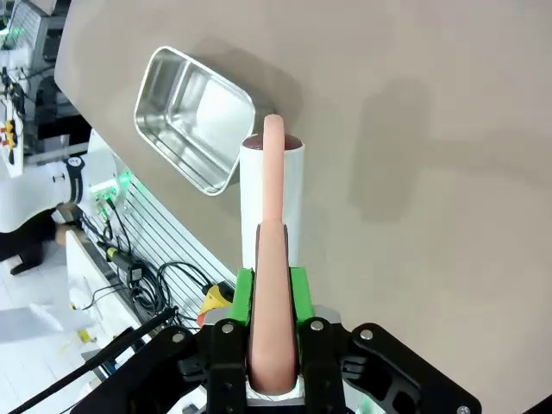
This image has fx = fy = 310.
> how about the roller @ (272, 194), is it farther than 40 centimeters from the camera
No.
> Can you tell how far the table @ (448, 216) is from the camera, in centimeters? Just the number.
27.8
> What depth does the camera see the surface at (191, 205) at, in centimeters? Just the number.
45.5
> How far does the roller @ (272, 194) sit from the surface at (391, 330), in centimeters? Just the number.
26.9
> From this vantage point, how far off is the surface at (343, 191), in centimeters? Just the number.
33.0
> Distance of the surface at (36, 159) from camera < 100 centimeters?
No.
